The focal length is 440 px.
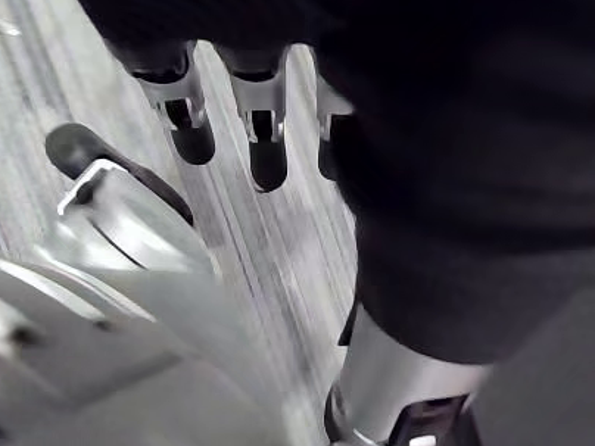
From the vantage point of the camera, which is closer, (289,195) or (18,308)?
(18,308)

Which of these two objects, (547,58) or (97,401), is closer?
(547,58)

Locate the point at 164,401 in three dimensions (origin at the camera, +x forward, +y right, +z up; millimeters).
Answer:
(134, -40, -54)

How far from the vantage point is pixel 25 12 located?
57.0 centimetres

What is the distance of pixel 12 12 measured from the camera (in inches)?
22.28

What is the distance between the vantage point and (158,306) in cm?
17.8

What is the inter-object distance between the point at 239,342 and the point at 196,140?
10.3 cm

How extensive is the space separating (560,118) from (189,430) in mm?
123

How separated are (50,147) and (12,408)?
39.4cm

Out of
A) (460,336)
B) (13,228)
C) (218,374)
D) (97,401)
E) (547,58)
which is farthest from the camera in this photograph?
(13,228)

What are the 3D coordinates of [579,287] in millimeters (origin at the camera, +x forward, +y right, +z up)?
(66, 43, -10)

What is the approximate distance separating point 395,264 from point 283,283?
1.982 ft

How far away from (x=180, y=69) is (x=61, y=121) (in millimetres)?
515

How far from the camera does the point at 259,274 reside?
65.8 centimetres

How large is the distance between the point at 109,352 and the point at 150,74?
86 mm

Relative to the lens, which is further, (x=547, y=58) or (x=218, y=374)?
(x=218, y=374)

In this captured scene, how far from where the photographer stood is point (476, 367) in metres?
0.082

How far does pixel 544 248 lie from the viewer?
0.061 meters

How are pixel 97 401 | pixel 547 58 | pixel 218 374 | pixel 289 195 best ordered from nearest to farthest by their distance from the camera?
pixel 547 58
pixel 97 401
pixel 218 374
pixel 289 195

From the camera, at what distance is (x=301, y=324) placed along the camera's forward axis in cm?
67.7

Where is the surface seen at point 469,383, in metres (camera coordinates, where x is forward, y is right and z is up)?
(0.088, 0.035, -0.033)

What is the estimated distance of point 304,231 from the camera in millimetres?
681

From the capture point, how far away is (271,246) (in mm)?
664
